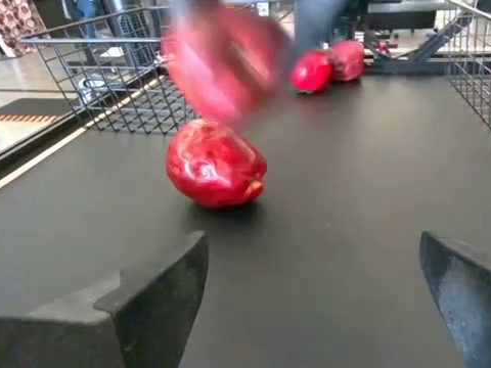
(1) Determine whether the red fruit is narrower than 4 centimetres.
(A) No
(B) Yes
Solution: A
(2) If I'm looking through this camera, how far away is the red fruit?
(A) 27 centimetres
(B) 57 centimetres
Solution: A
